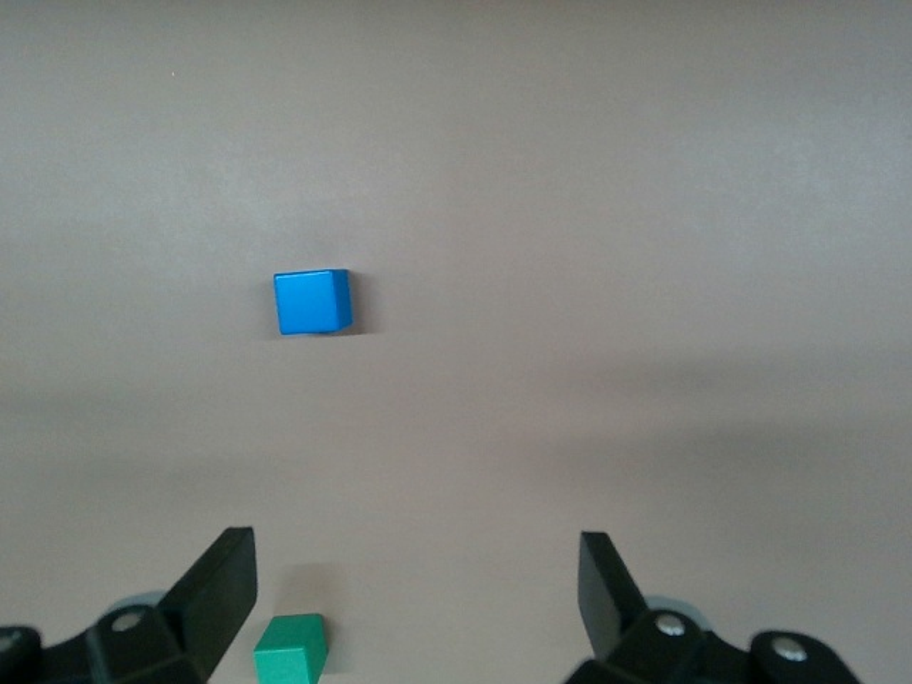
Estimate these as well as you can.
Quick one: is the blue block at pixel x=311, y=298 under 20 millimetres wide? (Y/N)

N.

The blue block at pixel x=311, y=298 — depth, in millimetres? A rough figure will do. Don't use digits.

Four hundred forty-five millimetres.

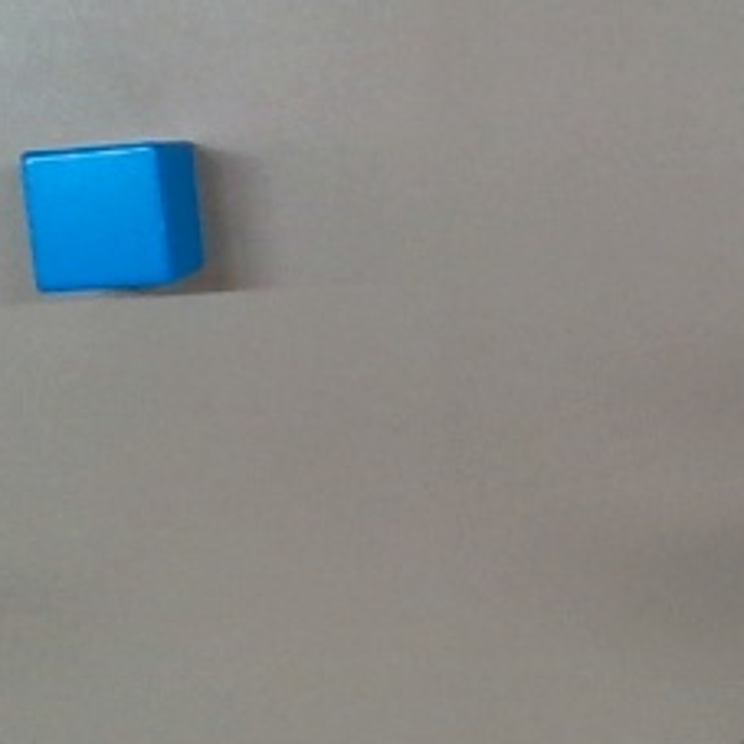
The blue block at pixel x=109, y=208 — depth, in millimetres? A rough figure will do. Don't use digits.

Four hundred forty-four millimetres.

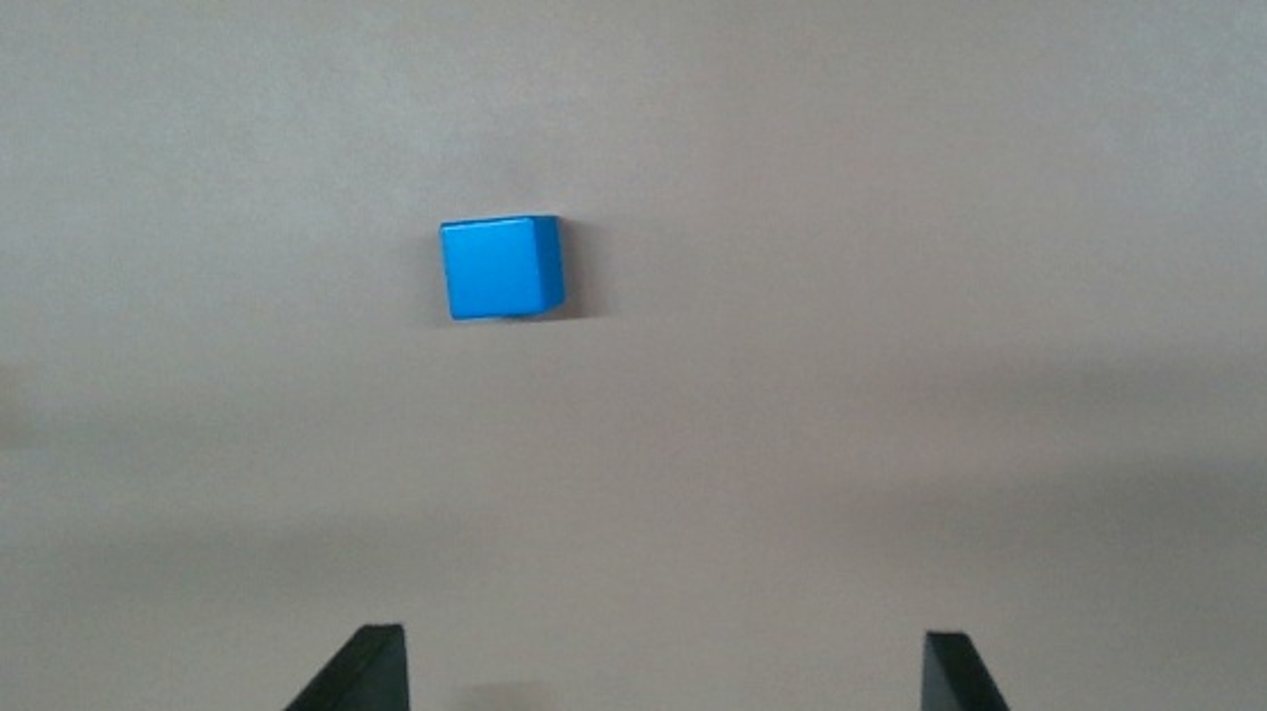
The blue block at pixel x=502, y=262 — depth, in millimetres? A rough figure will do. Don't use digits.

Four hundred forty-seven millimetres.

